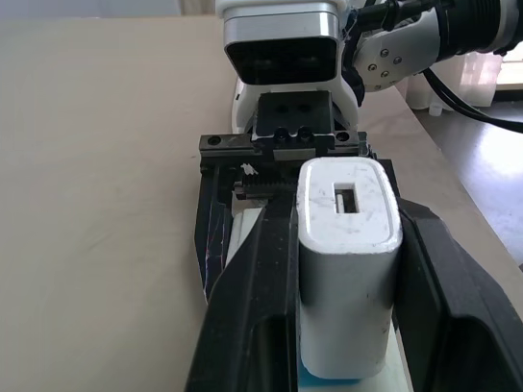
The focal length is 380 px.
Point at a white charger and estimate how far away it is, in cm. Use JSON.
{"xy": [347, 265], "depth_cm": 7.5}
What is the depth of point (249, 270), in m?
0.066
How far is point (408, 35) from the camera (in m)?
0.242
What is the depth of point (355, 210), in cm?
8.7
